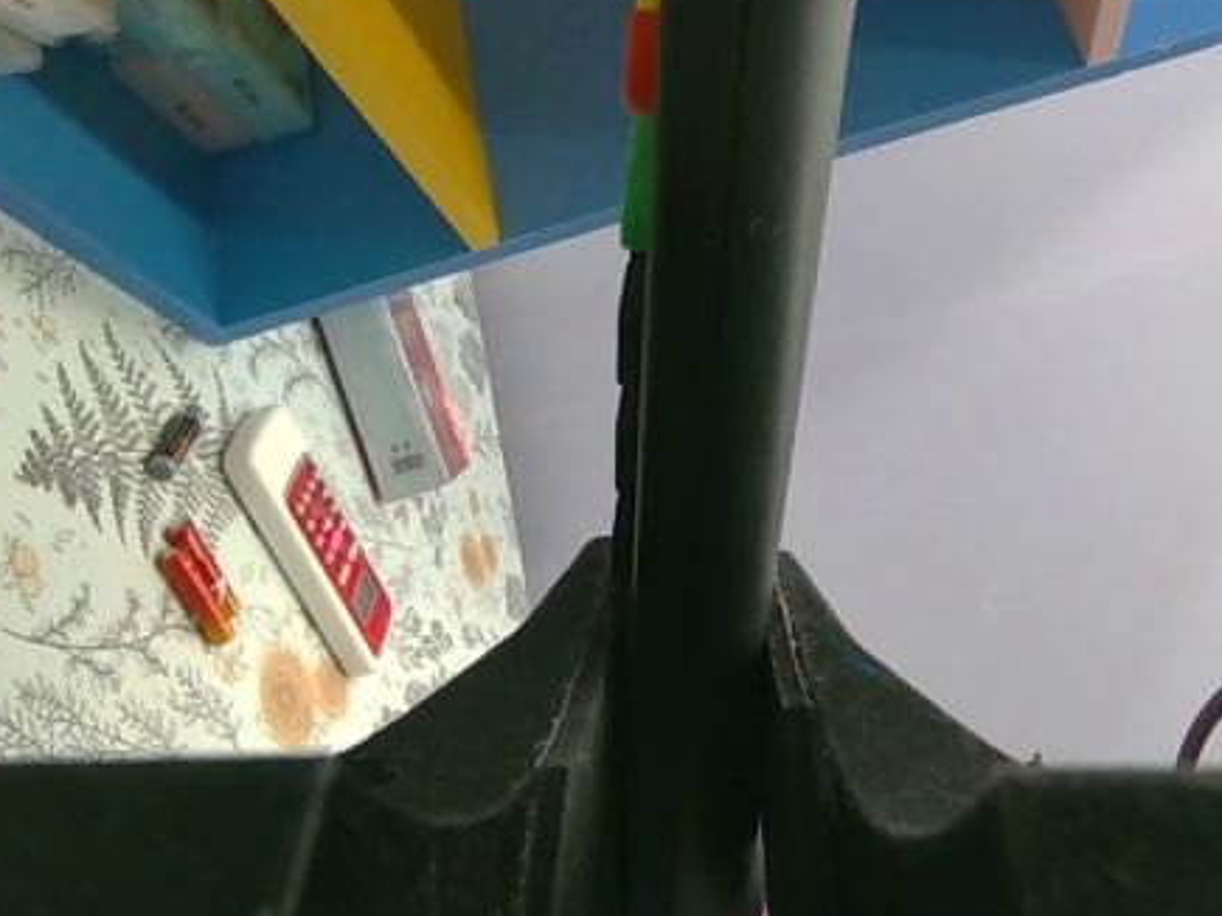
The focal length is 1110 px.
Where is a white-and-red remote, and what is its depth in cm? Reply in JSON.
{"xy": [273, 473], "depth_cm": 48.2}
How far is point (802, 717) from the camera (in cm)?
8.8
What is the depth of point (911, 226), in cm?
93.0
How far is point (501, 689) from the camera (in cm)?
9.3
